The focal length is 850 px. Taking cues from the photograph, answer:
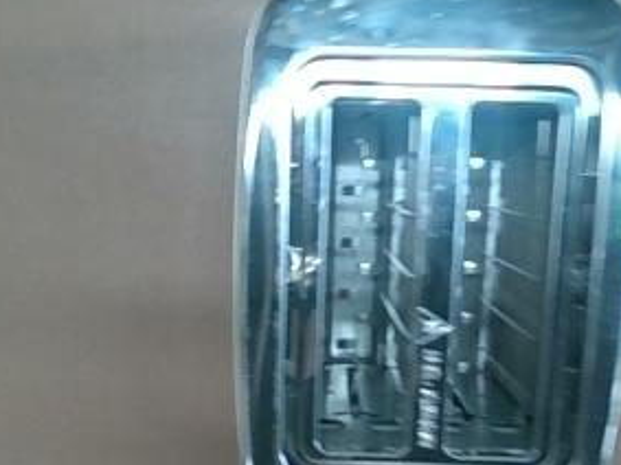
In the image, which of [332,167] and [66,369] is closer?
[332,167]

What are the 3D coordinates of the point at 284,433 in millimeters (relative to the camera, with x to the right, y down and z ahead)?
(-11, 82, 338)

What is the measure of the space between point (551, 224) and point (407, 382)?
0.281 feet

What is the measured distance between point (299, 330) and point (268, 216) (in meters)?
0.047

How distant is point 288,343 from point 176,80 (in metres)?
0.226

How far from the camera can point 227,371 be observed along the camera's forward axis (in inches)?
20.46

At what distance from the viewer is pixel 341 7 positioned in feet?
1.056

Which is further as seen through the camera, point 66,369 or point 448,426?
point 66,369

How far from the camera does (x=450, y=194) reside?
0.333 metres

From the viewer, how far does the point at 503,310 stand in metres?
0.407

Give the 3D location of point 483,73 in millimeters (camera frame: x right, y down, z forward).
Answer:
(64, -58, 323)

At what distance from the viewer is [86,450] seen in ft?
1.717

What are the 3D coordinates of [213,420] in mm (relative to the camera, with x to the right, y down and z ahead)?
(-60, 118, 522)

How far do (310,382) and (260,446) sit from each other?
3.3 cm

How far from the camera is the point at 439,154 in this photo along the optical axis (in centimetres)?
33.1

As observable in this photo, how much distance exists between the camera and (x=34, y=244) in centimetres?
51.4

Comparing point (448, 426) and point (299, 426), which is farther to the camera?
point (448, 426)

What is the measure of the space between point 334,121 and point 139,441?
0.281 metres

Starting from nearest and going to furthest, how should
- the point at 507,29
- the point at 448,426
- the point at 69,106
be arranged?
the point at 507,29 → the point at 448,426 → the point at 69,106

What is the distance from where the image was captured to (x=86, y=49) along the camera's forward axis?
0.506m

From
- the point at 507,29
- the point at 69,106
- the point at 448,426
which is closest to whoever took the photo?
the point at 507,29

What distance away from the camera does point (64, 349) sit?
51.8 cm
